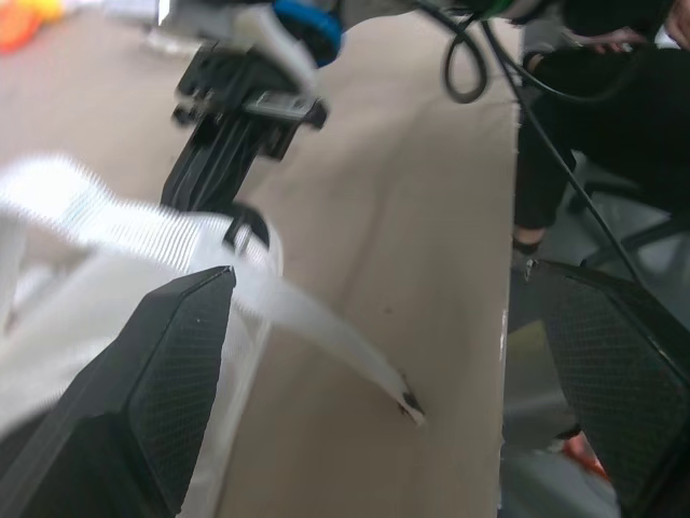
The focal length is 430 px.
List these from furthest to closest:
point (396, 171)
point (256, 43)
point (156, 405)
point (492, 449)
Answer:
1. point (396, 171)
2. point (256, 43)
3. point (492, 449)
4. point (156, 405)

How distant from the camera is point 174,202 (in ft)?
0.668

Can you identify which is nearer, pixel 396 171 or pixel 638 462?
pixel 638 462

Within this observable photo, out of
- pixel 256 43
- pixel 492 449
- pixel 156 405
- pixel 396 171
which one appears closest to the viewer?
pixel 156 405

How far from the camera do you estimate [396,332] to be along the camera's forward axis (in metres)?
0.180

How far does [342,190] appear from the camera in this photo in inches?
10.60

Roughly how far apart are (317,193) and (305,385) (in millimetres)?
138

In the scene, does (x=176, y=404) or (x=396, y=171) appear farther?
(x=396, y=171)

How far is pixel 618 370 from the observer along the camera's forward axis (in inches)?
2.74

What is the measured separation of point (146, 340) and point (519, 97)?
1.100ft

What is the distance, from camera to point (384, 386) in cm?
16.0

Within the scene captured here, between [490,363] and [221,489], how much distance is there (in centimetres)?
10.8

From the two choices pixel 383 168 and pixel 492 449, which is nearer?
pixel 492 449

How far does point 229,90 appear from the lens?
0.648ft

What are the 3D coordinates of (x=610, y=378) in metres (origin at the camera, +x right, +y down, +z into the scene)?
(0.045, 0.020, 0.071)

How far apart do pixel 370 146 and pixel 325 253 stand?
4.57 inches

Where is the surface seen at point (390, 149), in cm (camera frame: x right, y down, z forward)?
(3.1, -7.7, 30.0)

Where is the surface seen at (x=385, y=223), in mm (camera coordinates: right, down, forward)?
(22, -19, 239)

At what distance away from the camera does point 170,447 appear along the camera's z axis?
6.6 centimetres

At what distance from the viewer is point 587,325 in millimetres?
79

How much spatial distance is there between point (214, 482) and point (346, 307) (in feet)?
0.289

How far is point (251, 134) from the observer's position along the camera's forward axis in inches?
8.52
